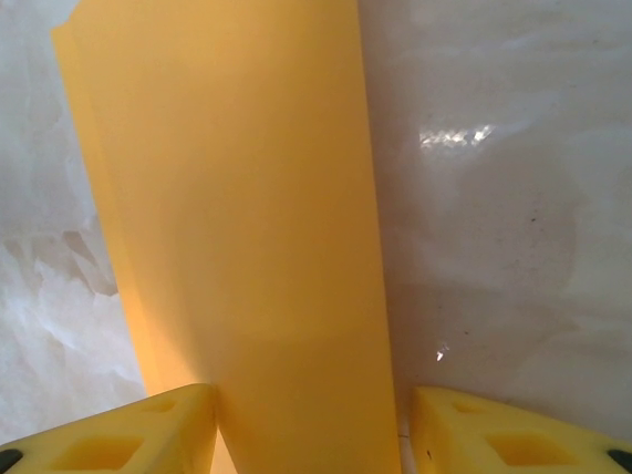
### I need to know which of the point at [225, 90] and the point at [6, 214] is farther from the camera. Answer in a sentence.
Of the point at [225, 90] and the point at [6, 214], the more remote from the camera is the point at [6, 214].

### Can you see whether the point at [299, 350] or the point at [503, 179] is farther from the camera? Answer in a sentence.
From the camera's viewpoint, the farther of the point at [299, 350] and the point at [503, 179] is the point at [299, 350].

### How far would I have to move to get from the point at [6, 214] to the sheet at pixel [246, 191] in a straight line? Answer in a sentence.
The distance separating the point at [6, 214] and the sheet at pixel [246, 191] is roughly 0.10m.

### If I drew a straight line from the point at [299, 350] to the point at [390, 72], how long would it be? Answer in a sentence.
A string stretched from the point at [299, 350] to the point at [390, 72] would measure 0.06m.

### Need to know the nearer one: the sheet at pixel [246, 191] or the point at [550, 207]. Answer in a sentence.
Between the point at [550, 207] and the sheet at pixel [246, 191], the nearer to the camera turns out to be the point at [550, 207].

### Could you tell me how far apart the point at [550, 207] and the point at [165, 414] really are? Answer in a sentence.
The estimated distance from the point at [165, 414] to the point at [550, 207] is 0.07m.

